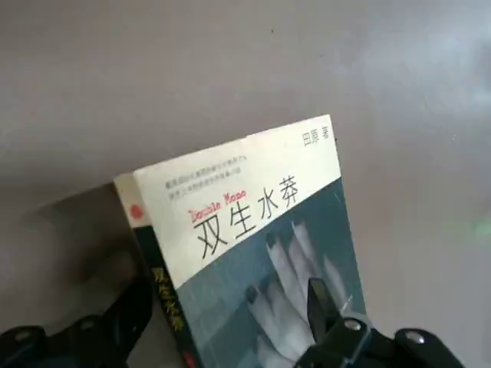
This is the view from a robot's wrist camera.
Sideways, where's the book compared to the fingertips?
About 0.004 m right.

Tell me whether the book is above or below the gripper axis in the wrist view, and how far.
A correction of 0.035 m up.

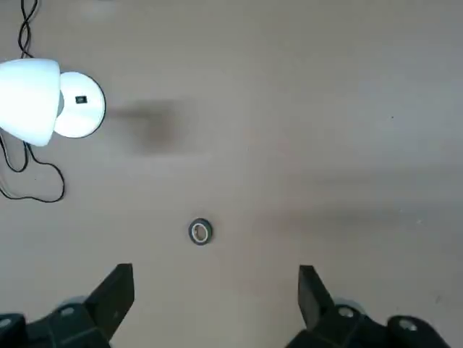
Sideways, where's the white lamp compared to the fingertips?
About 0.216 m left.

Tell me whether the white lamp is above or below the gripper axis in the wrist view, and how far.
A correction of 0.118 m up.

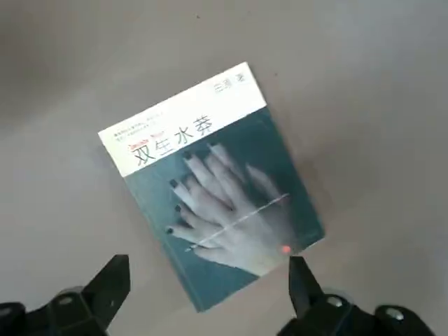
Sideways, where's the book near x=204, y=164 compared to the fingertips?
About 0.015 m left.

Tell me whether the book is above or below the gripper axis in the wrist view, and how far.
A correction of 0.042 m up.

